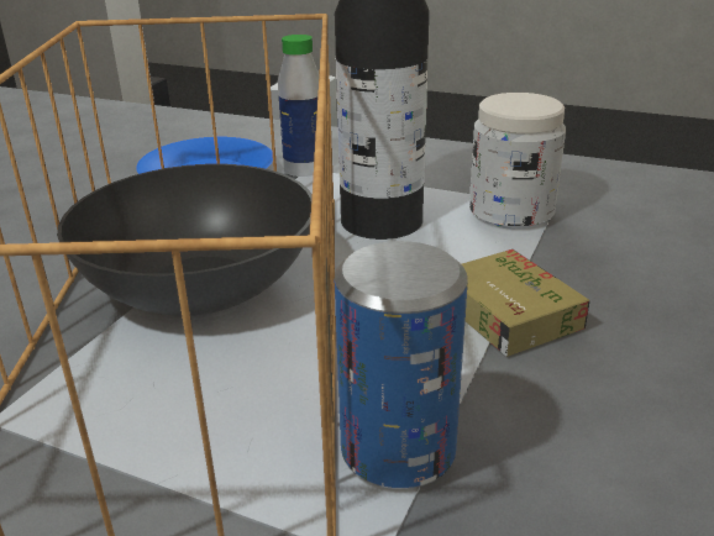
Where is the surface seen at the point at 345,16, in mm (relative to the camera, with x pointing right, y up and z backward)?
(-9, 194, -574)

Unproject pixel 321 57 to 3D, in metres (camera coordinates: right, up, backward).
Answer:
(-0.024, 0.144, -0.508)

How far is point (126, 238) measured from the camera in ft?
2.01

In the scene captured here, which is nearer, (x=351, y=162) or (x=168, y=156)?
(x=351, y=162)

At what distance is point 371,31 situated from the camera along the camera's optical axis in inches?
22.33

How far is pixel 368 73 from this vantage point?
0.58 metres

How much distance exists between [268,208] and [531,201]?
228 mm

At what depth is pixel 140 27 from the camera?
63.4 cm

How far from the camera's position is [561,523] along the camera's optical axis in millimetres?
385

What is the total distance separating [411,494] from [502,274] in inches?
8.09

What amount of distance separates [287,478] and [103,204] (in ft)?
1.00

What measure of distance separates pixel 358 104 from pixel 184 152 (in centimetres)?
29.7

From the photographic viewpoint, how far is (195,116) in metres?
0.97

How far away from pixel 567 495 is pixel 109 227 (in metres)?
0.41

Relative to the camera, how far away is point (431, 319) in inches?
13.62

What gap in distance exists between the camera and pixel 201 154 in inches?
32.60

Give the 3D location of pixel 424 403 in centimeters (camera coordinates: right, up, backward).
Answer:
(3.4, -6.8, -37.0)

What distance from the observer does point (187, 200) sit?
2.113ft

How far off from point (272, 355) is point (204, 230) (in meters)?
0.18
